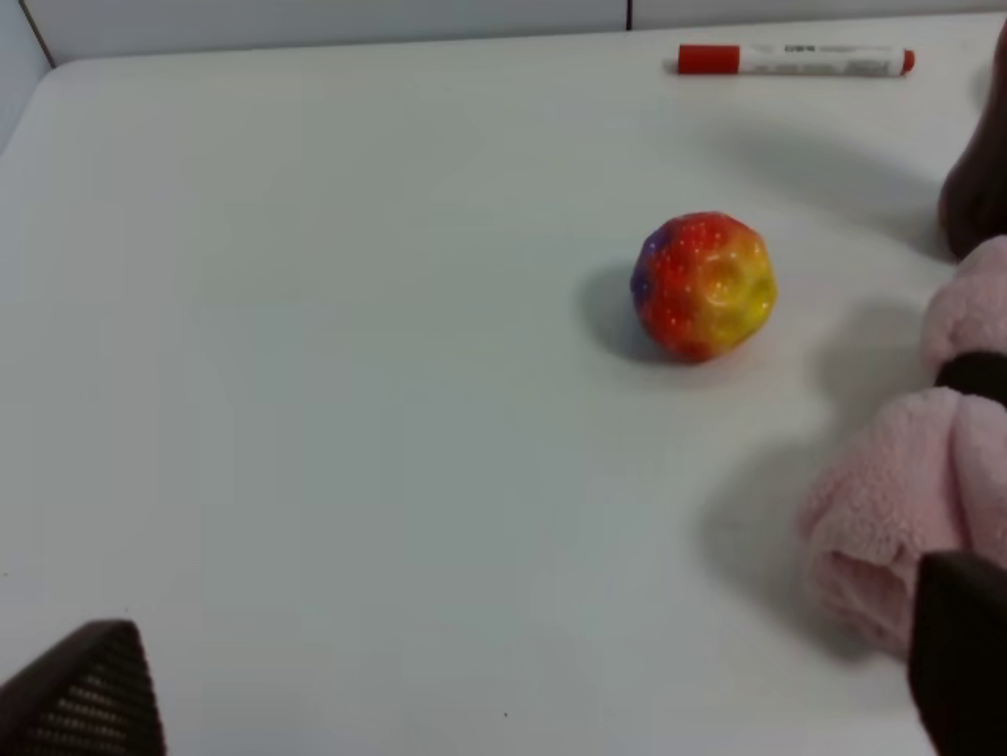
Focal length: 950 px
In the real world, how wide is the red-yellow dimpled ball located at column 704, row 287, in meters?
0.064
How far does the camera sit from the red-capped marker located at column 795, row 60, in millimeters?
613
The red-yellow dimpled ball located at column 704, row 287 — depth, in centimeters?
42.9
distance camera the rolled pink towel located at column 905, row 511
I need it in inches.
13.6
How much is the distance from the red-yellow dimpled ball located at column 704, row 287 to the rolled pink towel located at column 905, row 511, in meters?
0.133
